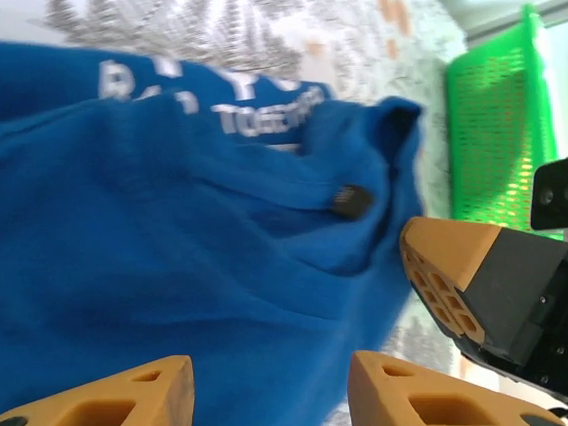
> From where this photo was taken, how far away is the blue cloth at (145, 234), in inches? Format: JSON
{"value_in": 4.6}
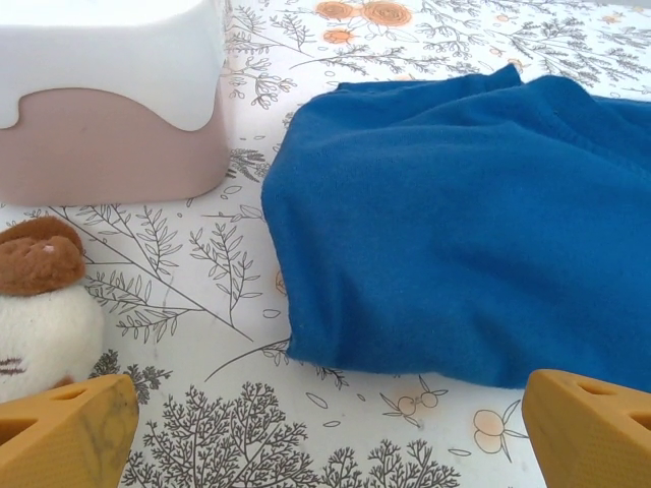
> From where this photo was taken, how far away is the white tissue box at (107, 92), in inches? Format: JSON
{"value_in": 5.3}
